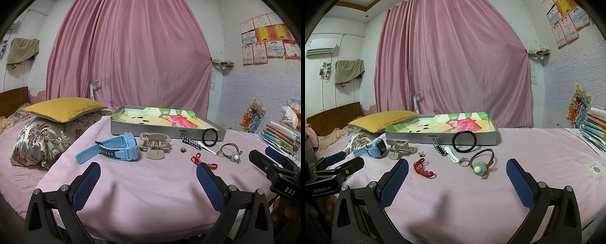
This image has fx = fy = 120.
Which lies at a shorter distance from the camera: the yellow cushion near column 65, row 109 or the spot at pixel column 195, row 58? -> the yellow cushion near column 65, row 109
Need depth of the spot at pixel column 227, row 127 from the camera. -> 49.1 inches
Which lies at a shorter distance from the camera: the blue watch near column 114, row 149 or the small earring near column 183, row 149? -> the blue watch
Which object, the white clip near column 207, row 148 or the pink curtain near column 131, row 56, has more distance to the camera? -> the pink curtain
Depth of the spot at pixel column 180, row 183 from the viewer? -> 6.1 inches
